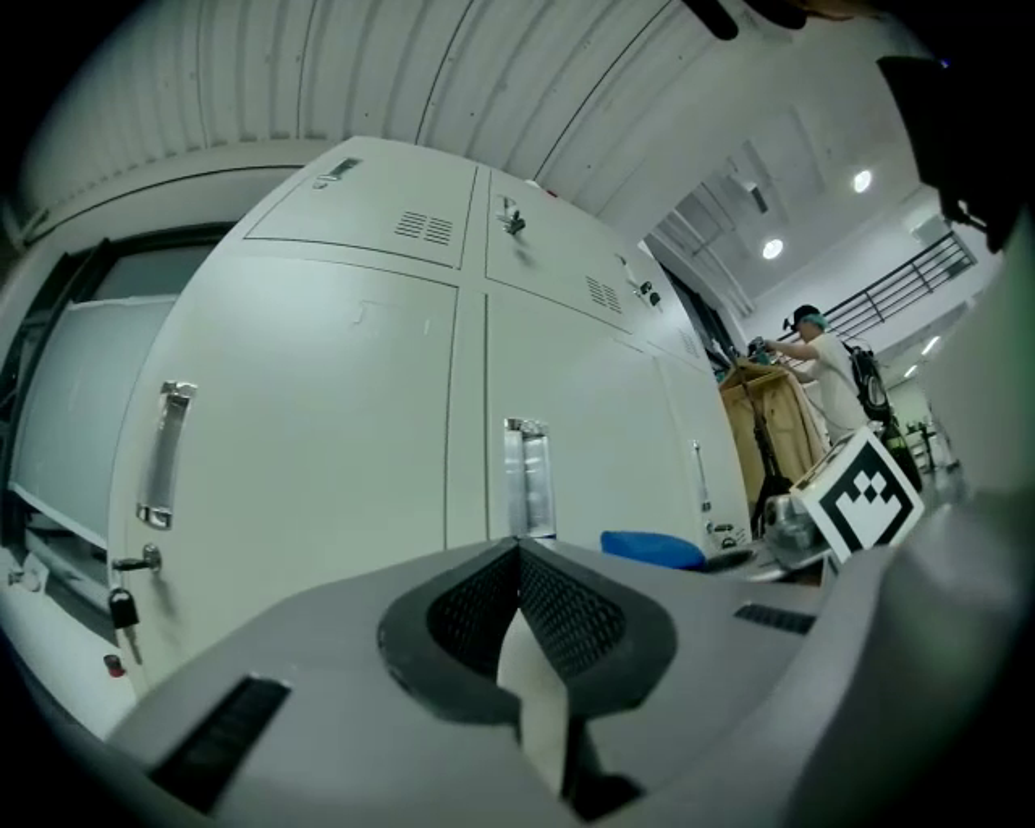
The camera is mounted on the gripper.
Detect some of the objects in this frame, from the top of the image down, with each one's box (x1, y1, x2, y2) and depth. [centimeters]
white metal cabinet: [487, 170, 645, 333]; 37.0 cm
white metal cabinet: [487, 289, 695, 548]; 27.3 cm
white metal cabinet: [660, 357, 750, 542]; 36.5 cm
blue cloth: [600, 530, 705, 569]; 15.0 cm

